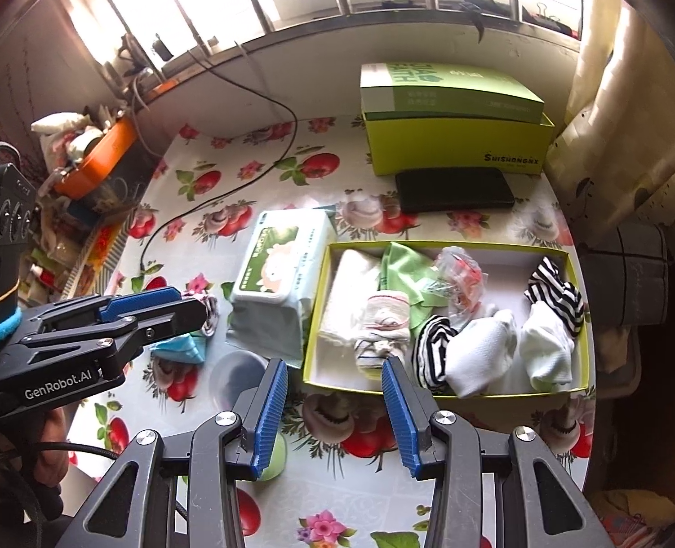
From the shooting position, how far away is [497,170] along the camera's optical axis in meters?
0.341

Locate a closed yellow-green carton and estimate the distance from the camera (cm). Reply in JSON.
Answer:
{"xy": [459, 143], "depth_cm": 32.2}

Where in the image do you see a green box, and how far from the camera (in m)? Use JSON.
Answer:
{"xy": [446, 92], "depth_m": 0.262}

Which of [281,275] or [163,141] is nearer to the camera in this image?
[281,275]

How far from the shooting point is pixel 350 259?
29.5 cm

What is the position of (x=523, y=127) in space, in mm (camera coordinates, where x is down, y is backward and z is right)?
(-203, -272, 250)

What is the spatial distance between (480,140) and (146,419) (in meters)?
0.608

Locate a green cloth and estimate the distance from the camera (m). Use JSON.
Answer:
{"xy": [401, 265], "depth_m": 0.278}

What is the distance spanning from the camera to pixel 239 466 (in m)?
0.057

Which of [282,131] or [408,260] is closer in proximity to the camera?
[408,260]

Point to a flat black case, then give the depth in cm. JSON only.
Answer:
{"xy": [454, 188], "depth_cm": 34.0}

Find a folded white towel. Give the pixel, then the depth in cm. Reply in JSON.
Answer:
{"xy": [348, 298], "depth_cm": 27.6}

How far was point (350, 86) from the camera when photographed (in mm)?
427

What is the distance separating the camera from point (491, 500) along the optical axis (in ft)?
0.540

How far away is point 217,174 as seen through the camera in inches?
20.05

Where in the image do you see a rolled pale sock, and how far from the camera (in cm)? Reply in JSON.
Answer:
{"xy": [385, 325], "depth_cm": 23.2}

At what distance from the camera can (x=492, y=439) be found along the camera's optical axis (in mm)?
64

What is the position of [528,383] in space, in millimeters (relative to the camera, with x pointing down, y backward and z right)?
(103, -208, 188)

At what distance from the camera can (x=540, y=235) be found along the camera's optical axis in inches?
11.31

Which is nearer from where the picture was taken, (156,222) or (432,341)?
(432,341)

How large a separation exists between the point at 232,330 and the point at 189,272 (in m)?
0.172

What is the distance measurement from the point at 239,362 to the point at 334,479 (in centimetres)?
14.8

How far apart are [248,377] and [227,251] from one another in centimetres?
22.3
